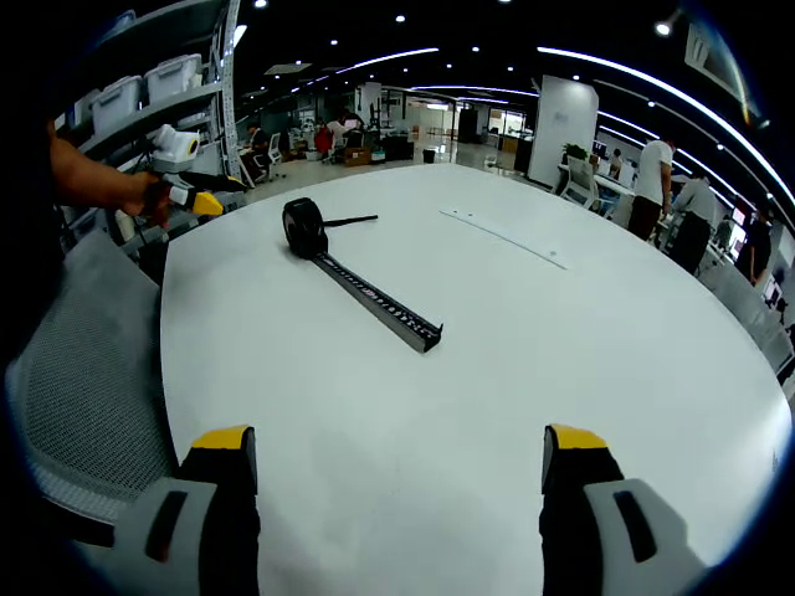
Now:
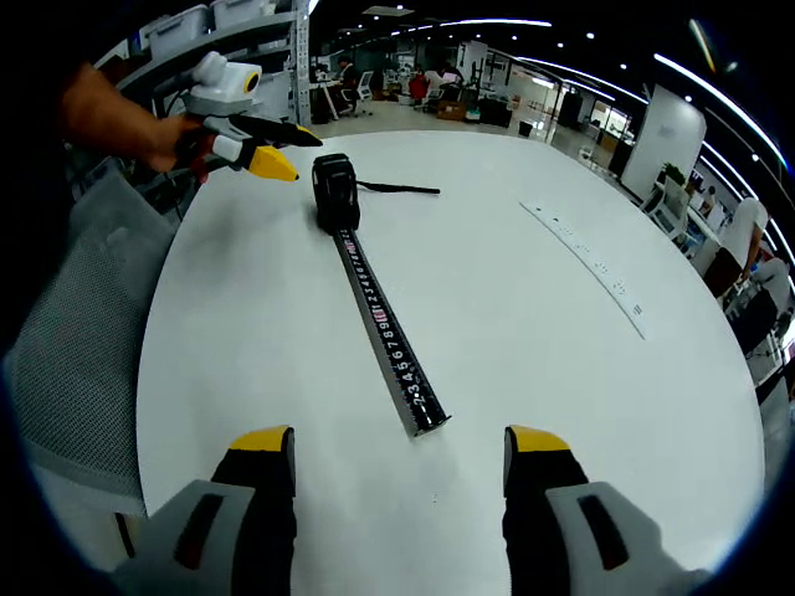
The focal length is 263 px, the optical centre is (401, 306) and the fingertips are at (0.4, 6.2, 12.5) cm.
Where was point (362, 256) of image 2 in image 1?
[344, 269]
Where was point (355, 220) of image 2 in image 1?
[325, 245]
